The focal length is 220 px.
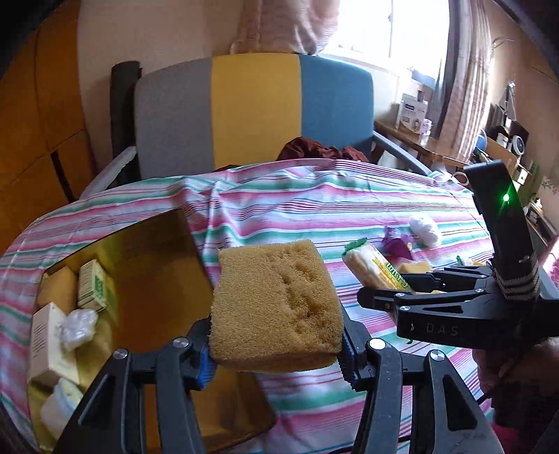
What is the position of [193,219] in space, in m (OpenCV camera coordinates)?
(-0.137, -0.039, 0.327)

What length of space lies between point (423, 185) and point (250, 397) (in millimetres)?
636

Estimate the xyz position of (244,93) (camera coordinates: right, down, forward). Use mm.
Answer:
(-137, -618, 713)

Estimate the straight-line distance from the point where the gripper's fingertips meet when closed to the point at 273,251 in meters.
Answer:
0.035

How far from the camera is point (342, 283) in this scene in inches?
10.04

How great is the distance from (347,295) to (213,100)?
87.3 cm

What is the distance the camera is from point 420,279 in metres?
0.174

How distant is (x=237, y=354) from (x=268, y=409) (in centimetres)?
12.9

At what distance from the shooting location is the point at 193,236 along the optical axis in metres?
0.304

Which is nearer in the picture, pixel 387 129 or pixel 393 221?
pixel 393 221

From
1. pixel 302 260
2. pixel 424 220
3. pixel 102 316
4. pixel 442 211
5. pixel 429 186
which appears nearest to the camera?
pixel 302 260

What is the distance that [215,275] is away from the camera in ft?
0.831

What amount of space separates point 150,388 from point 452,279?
30.8 centimetres

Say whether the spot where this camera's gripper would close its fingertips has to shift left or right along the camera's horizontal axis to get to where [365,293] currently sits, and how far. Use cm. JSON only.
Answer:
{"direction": "right", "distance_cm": 7.5}

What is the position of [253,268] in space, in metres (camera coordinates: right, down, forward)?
(-0.012, 0.012, 0.105)

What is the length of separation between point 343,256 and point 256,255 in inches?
3.79

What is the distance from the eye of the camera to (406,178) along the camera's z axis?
0.503m

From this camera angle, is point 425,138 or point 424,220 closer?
point 424,220

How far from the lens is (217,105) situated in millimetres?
723

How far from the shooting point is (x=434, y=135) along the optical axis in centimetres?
111.3

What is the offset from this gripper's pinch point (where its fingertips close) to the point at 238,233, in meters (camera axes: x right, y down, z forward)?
(-0.059, -0.050, 0.189)

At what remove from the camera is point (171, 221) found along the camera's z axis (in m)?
0.270

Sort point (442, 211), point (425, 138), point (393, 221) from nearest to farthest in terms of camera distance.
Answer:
point (393, 221)
point (442, 211)
point (425, 138)

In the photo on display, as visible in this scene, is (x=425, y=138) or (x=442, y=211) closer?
(x=442, y=211)

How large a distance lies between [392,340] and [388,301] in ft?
0.310

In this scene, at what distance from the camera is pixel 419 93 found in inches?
30.20

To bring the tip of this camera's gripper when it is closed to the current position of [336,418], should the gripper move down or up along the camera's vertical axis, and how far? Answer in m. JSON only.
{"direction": "down", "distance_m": 0.118}
